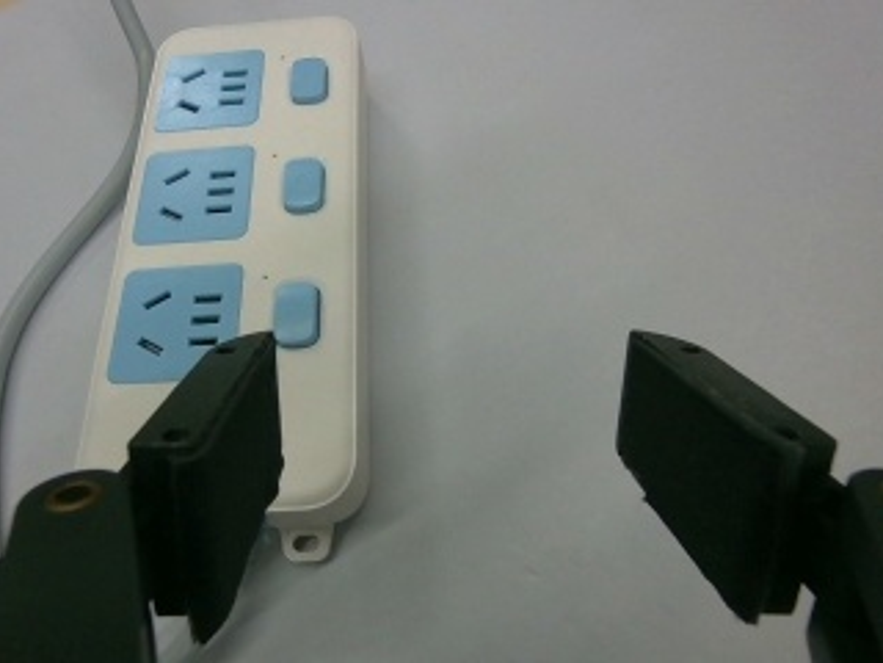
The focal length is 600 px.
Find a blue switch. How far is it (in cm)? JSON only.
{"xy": [296, 313], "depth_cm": 15.8}
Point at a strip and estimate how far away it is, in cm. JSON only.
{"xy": [233, 261], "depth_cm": 16.7}
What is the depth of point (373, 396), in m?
0.18
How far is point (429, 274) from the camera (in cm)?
19.4
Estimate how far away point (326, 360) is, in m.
0.15
